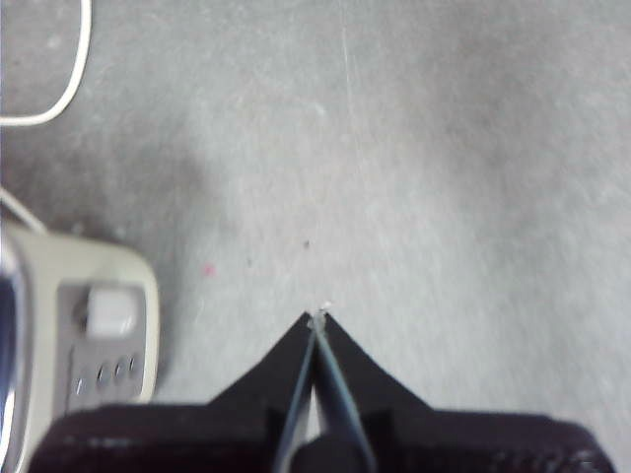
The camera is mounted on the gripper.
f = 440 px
the point at (x=114, y=83) depth	41.5 centimeters.
depth of the point at (x=64, y=372)	24.3 centimeters.
the point at (x=556, y=269) camera depth	37.1 centimeters.
range to the point at (x=169, y=218)	39.6 centimeters.
